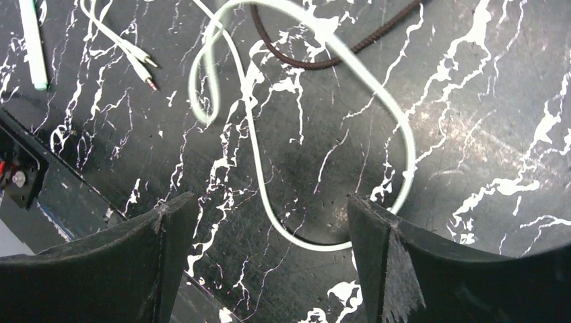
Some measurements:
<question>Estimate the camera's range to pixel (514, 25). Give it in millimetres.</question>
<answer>174</answer>
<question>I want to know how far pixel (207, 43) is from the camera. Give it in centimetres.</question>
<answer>25.6</answer>
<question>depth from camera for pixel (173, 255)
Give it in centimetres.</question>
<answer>11.6</answer>
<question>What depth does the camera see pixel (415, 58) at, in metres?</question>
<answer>0.194</answer>
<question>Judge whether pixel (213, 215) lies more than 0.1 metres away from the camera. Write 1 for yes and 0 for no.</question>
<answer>1</answer>
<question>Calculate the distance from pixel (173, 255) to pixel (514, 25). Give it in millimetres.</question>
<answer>226</answer>
